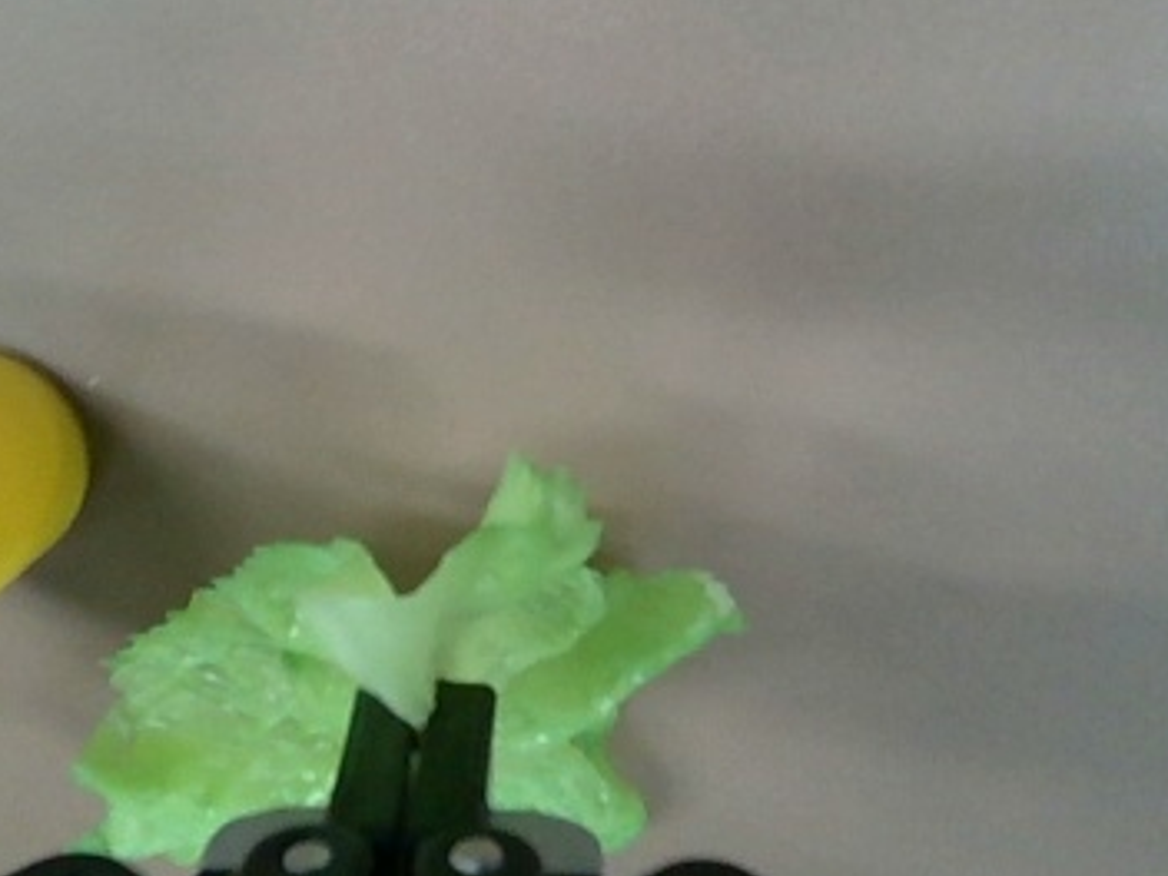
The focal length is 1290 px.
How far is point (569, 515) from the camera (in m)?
0.20
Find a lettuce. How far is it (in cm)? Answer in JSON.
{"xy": [223, 725], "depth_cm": 17.6}
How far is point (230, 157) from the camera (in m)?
0.24
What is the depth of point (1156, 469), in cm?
23.8
